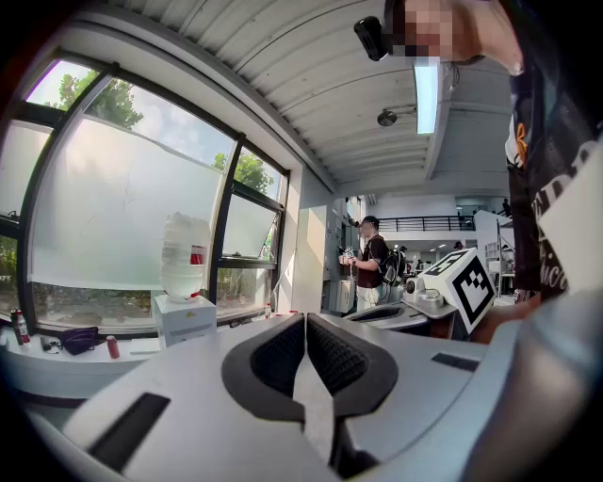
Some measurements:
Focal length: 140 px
Is point (233, 200) more than 2 feet from where the picture was taken?

yep

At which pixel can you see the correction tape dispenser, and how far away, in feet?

I don't see a correction tape dispenser.

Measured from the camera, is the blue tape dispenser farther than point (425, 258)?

I don't see a blue tape dispenser.

